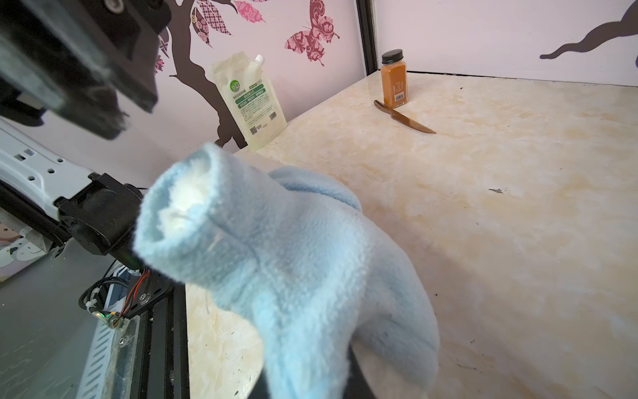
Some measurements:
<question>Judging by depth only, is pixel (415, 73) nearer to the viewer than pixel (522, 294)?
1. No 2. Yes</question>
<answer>1.</answer>
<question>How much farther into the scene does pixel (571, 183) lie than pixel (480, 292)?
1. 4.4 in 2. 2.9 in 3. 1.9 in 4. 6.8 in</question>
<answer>3.</answer>
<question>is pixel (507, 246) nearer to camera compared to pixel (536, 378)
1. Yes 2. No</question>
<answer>2.</answer>
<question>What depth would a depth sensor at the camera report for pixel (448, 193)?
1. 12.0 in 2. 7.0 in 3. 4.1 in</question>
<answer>1.</answer>
